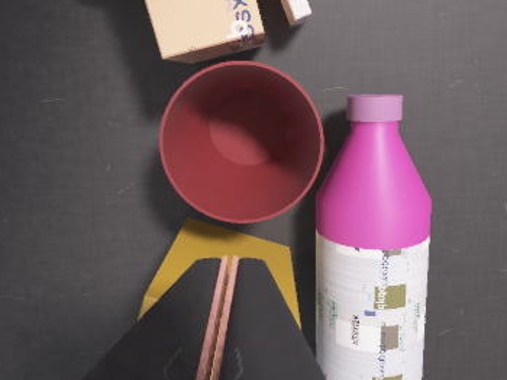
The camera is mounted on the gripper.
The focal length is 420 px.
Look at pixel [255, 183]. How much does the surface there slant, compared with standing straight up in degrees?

13°

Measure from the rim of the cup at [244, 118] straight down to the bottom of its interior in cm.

7 centimetres

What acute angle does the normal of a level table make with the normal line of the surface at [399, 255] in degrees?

12°

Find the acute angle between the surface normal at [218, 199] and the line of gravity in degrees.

83°

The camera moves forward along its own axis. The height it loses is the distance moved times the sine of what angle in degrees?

75°

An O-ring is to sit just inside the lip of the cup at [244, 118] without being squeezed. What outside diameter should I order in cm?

7 centimetres

